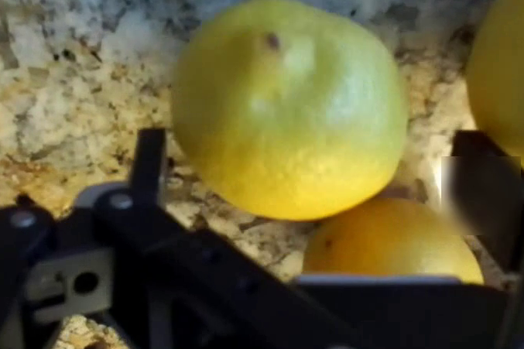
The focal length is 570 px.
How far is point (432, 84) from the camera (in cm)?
18.7
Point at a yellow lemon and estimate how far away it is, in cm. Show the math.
Position in the image: (385, 239)
Edge pixels: (315, 232), (465, 242)
Size in pixels = sqrt((465 - 315)**2 + (242 - 232)**2) = 150 px
Actual size ~ 4.6 cm
Depth = focal length * actual size / size in pixels = 570 * 4.6 / 150 = 17.5 cm
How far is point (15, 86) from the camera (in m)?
0.199
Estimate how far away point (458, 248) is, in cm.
17.3
